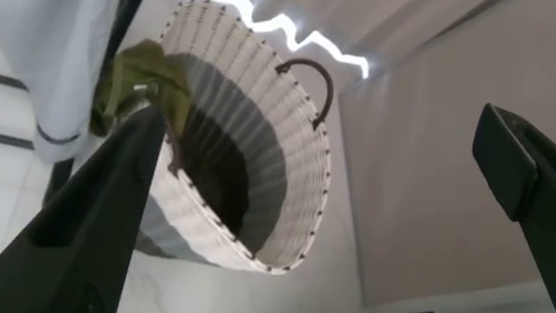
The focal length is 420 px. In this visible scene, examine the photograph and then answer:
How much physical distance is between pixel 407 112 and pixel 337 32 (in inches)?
17.88

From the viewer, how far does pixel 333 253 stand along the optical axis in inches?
53.56

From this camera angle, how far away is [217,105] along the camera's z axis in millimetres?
1020

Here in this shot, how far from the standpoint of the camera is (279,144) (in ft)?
3.070

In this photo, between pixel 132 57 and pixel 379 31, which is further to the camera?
pixel 379 31

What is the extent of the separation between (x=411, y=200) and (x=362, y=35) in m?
0.699

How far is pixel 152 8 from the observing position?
4.115 ft

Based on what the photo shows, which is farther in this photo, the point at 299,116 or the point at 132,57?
the point at 299,116

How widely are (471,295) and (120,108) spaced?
38.10 inches

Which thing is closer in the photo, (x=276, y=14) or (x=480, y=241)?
(x=480, y=241)

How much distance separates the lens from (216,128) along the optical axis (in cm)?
107.7

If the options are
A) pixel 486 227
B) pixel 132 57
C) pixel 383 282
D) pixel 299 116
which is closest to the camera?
pixel 132 57

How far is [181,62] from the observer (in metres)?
0.941

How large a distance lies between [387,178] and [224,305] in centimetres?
65.2

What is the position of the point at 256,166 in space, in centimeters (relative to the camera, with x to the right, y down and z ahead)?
(-5.2, 2.2, 102.6)

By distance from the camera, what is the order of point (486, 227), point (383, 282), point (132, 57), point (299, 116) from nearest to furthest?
point (132, 57) < point (299, 116) < point (486, 227) < point (383, 282)

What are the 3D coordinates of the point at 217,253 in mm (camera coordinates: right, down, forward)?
(-102, 165, 724)

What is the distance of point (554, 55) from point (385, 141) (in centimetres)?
55.9

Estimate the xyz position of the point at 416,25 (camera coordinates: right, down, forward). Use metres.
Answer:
(0.525, -0.497, 1.513)

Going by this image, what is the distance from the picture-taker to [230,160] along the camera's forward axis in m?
1.097

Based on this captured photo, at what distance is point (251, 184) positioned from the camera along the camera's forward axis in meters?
1.039

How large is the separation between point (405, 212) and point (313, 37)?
0.780 m

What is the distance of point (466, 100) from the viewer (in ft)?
3.963
